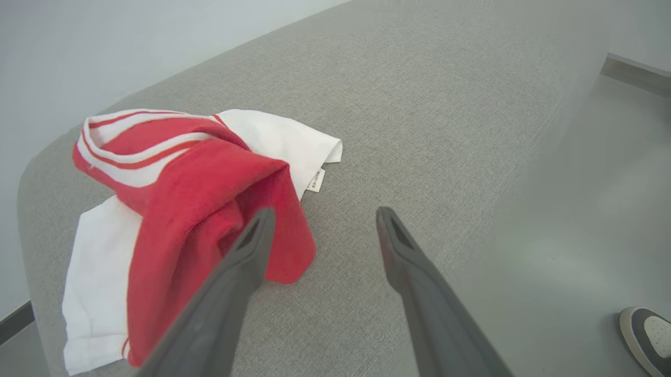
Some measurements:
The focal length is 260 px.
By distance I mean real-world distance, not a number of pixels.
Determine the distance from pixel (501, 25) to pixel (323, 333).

0.509 m

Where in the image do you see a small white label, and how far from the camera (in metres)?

(315, 181), 0.220 m

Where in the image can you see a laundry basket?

I can't see the laundry basket here.

